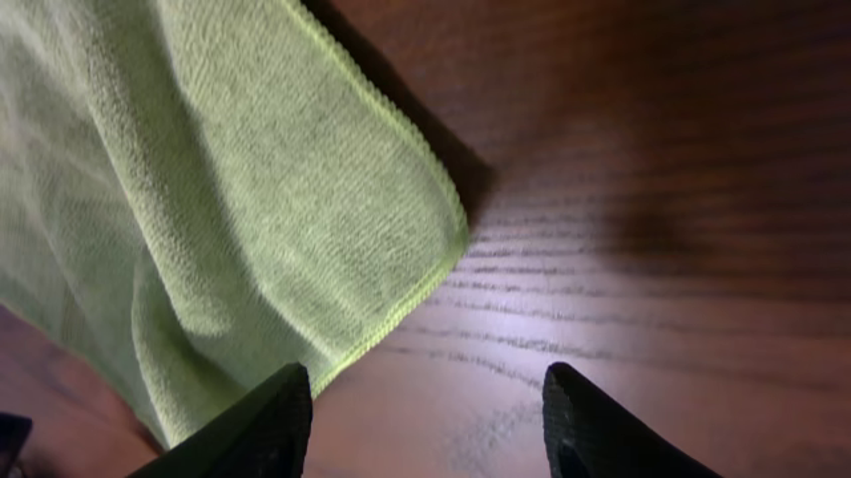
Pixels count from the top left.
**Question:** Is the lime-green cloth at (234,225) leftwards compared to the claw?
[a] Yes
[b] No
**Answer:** a

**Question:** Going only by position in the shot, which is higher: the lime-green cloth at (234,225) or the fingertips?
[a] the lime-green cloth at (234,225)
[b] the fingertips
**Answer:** a

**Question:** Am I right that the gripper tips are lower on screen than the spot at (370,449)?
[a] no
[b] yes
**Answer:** a

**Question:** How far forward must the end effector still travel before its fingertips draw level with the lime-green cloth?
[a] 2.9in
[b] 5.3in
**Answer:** a

